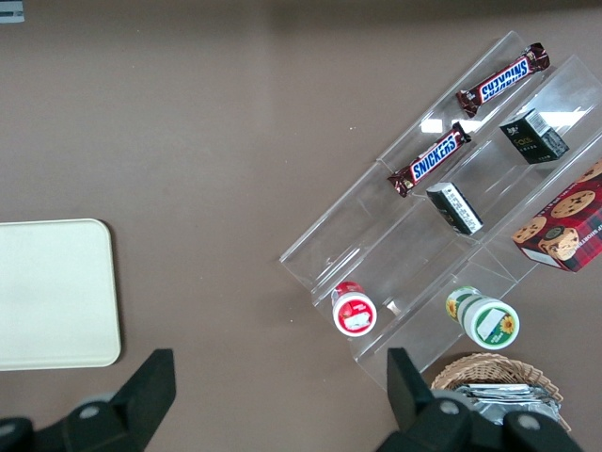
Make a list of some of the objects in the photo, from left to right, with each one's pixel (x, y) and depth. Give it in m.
white bottle red label: [355, 314]; 0.432 m
brown chocolate bar: [403, 180]; 0.540 m
clear acrylic display rack: [406, 259]; 0.622 m
small black box: [446, 197]; 0.461 m
wicker basket: [478, 367]; 0.614 m
white bottle green lid: [491, 323]; 0.394 m

